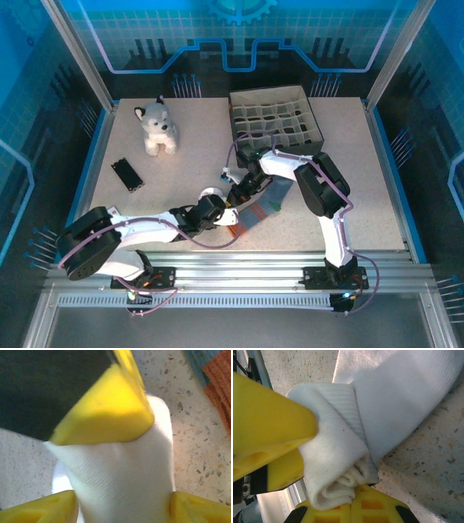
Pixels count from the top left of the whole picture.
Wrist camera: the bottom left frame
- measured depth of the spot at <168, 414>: 9.2 centimeters.
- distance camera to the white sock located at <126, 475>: 7.7 centimeters.
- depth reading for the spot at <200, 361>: 8.0 centimeters.
